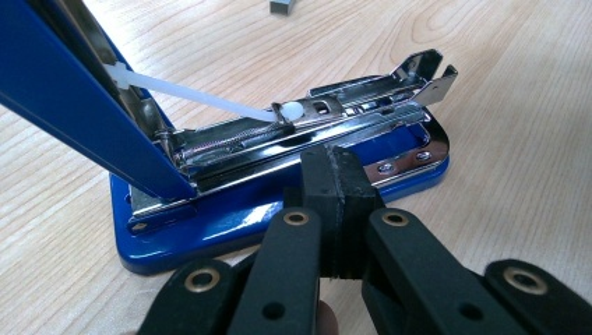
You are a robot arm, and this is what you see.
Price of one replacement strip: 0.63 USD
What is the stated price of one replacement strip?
The stated price of one replacement strip is 0.63 USD.
Tell me if pixel (270, 52) is farther away than pixel (28, 242). True or false?
True
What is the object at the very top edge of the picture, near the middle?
It is a small, grey, metallic-looking block that is partly cut off by the edge of the picture.
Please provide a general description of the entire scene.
A blue stapler lies open on a light wood-grain surface, with its metal magazine and a spring exposed. A black jointed gripper extends into the view from the bottom, in front of the stapler. A small metallic piece is partly visible at the top edge.
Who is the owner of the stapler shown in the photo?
The photo cannot show that.
